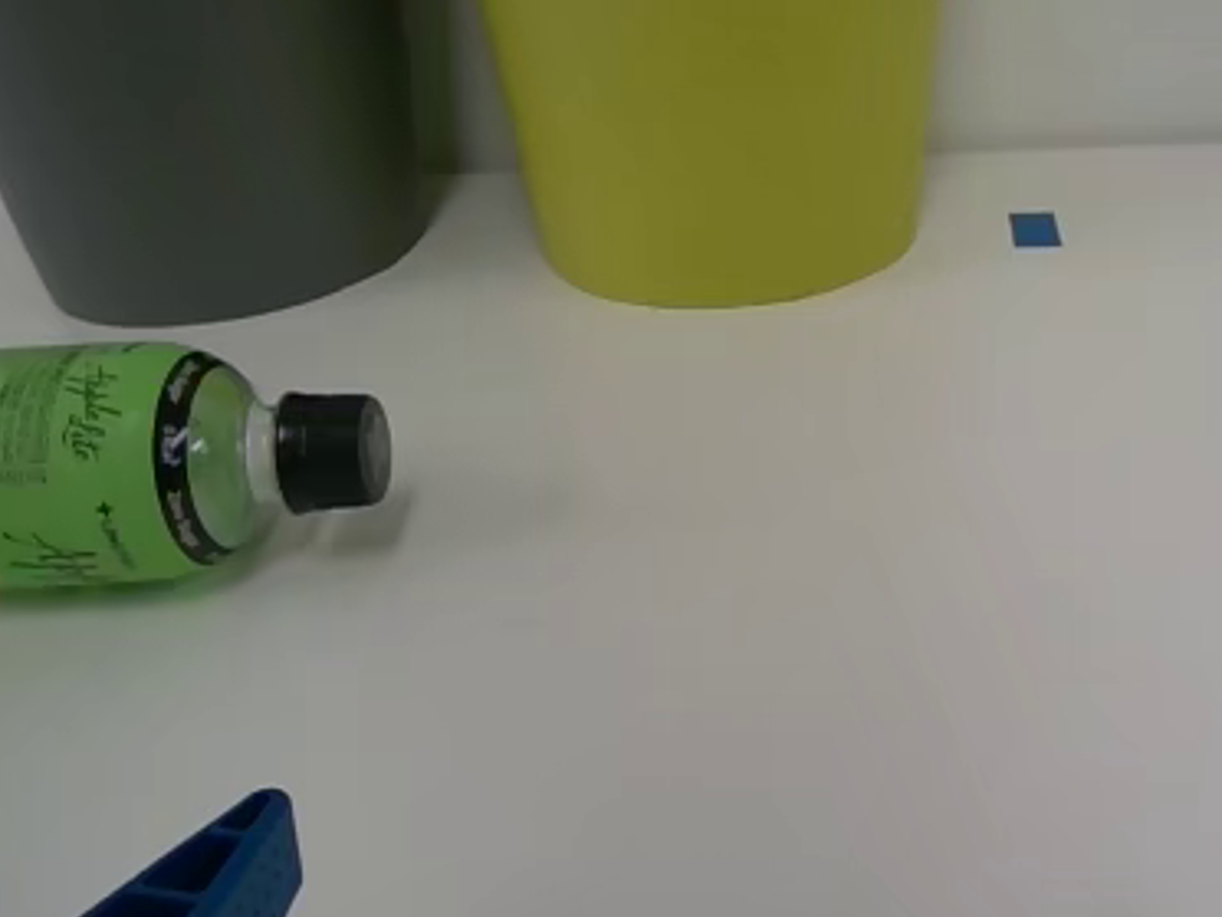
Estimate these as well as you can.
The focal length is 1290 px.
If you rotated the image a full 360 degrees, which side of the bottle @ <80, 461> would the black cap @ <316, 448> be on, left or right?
right
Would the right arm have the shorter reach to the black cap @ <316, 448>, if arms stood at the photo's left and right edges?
no
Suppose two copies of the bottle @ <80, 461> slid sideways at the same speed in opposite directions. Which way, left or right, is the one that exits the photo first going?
left
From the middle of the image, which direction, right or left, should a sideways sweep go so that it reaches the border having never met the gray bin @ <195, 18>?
right
